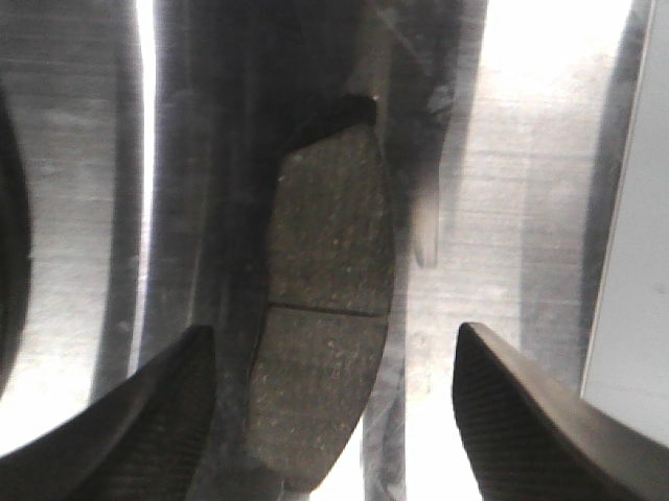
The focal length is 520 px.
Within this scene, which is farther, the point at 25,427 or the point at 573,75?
the point at 25,427

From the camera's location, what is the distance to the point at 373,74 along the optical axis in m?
0.134

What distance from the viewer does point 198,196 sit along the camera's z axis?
143 millimetres

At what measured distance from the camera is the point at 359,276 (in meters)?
0.136

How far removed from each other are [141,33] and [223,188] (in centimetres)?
4.4

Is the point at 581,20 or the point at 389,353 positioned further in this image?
the point at 389,353

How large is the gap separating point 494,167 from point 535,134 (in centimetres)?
1.3

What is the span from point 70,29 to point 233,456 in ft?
0.424

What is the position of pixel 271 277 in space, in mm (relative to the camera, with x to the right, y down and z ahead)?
(-16, 11, 136)

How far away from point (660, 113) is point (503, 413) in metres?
0.096

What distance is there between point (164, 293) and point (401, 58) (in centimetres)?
9.2

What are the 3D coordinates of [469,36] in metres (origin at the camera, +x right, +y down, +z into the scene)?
(0.035, -0.051, 0.132)

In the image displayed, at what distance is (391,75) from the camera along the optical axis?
13.4cm

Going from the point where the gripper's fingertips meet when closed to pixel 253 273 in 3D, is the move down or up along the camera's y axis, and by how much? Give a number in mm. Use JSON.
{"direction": "up", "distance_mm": 19}

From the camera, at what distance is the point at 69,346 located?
15.0cm

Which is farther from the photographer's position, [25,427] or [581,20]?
[25,427]

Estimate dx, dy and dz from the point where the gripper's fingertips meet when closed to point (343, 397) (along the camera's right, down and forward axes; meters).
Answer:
(0.003, 0.015, 0.023)

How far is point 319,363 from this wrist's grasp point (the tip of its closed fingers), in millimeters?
22

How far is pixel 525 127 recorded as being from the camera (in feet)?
0.449

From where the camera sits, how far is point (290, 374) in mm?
142

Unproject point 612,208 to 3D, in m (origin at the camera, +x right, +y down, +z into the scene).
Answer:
(0.076, -0.007, 0.141)

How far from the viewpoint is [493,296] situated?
147mm

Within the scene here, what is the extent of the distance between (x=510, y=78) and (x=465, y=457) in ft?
0.367

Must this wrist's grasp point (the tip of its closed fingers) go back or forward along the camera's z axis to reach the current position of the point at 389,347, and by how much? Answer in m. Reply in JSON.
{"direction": "forward", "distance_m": 0.030}

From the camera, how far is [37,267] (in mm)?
143
